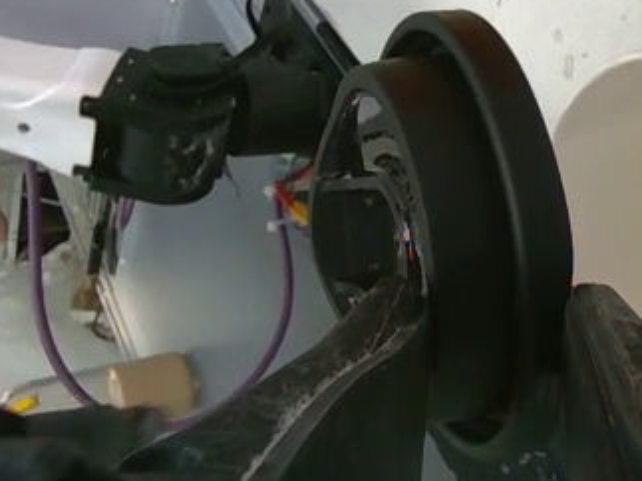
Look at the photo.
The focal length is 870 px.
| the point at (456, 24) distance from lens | 14.8 cm |
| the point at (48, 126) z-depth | 51.8 cm |
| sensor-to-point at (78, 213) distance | 123.3 cm |
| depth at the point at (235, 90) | 54.8 cm |
